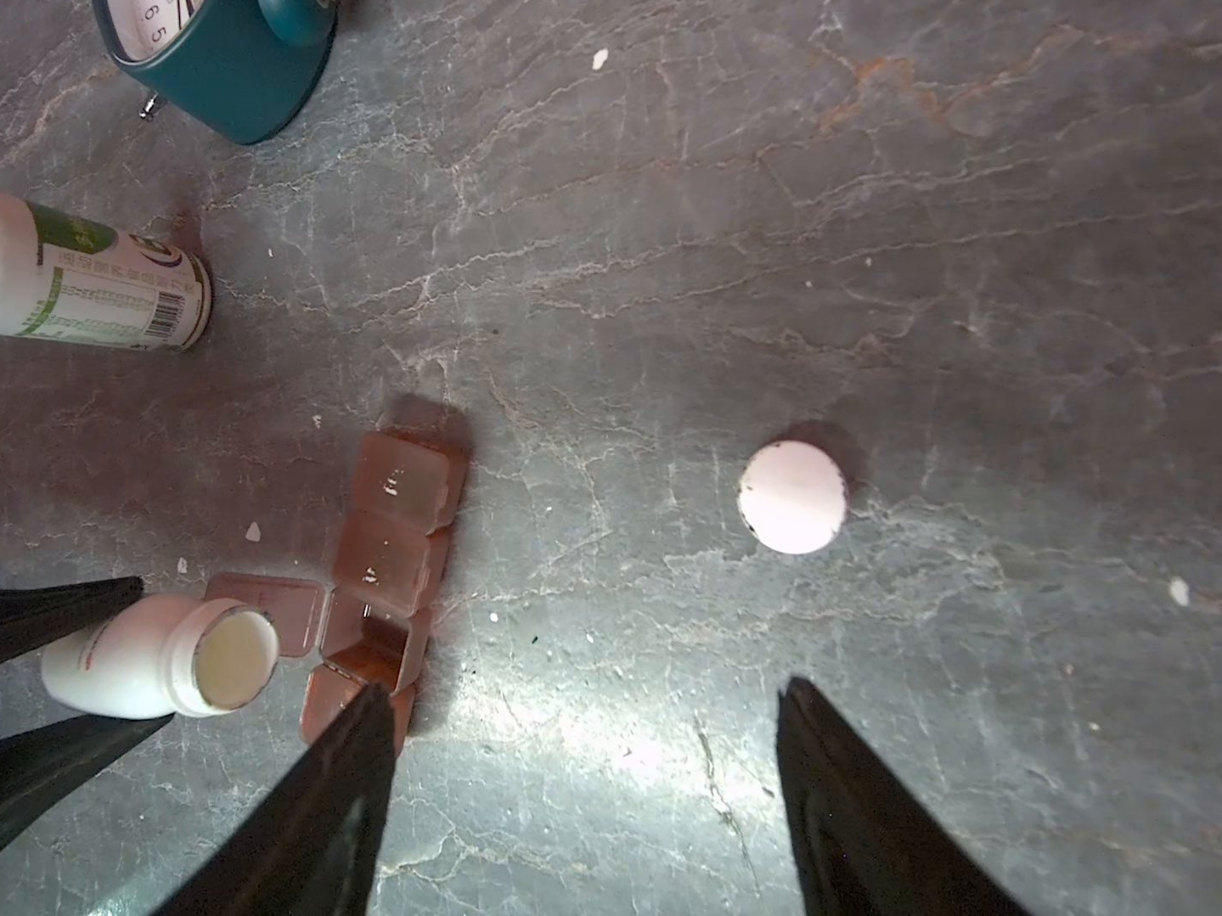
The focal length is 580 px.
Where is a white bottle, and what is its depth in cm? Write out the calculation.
Pixel: (7, 267)
Edge pixels: (2, 333), (34, 205)
Span in pixels = sqrt((34 - 2)^2 + (333 - 205)^2) = 132 px
Physical span ≈ 4.7 cm
Depth = focal length * physical span / span in pixels = 580 * 4.7 / 132 = 20.7 cm
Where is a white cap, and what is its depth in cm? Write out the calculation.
Pixel: (794, 490)
Edge pixels: (771, 548), (813, 445)
Span in pixels = sqrt((813 - 771)^2 + (548 - 445)^2) = 111 px
Physical span ≈ 3.2 cm
Depth = focal length * physical span / span in pixels = 580 * 3.2 / 111 = 16.7 cm
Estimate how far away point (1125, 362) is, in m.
0.156
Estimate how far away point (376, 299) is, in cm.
24.6
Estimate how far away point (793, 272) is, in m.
0.188
